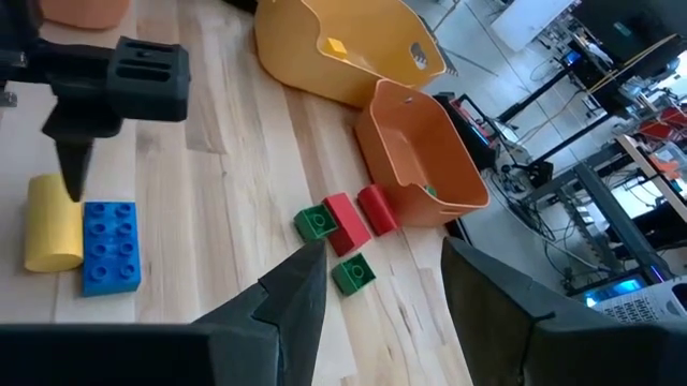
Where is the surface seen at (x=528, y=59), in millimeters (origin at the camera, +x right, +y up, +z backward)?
(2442, 1850, -4713)

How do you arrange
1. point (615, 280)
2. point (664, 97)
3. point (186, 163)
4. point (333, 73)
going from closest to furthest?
1. point (186, 163)
2. point (333, 73)
3. point (615, 280)
4. point (664, 97)

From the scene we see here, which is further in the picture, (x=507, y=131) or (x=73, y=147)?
(x=507, y=131)

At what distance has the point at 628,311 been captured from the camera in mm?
1093

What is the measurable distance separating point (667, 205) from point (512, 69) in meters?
3.109

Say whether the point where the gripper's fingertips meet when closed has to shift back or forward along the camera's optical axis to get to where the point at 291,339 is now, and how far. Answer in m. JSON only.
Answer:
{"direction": "back", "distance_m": 0.039}

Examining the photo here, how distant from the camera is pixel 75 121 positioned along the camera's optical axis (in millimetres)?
166

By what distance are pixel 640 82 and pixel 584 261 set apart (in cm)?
135.0

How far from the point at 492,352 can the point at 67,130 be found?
198 mm

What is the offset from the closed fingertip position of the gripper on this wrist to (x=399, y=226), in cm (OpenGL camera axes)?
(5.6, -2.4, -35.5)

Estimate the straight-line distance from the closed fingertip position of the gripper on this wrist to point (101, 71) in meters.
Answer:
0.165

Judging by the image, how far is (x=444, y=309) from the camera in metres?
0.426

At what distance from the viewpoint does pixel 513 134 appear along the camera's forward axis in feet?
10.874

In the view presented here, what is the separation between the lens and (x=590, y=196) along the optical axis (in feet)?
8.357

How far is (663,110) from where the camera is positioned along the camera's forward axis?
2856 mm

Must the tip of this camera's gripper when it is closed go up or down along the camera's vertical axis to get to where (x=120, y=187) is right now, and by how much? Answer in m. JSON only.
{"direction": "up", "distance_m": 0.025}

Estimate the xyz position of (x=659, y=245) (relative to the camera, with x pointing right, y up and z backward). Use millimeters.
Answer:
(2099, -342, -2329)

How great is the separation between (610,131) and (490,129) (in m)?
1.773

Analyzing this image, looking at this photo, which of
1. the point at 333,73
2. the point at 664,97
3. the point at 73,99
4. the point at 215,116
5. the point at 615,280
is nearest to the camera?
the point at 73,99

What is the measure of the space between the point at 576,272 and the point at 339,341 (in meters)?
2.992

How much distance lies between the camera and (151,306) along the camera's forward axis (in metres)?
0.251

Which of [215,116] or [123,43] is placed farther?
[215,116]

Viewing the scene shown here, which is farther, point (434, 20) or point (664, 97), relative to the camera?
point (434, 20)

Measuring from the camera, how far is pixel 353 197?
44.1 cm

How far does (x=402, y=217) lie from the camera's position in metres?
0.440

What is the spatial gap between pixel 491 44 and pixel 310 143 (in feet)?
17.636

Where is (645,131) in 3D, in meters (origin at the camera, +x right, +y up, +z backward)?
(2.417, 0.518, -2.808)
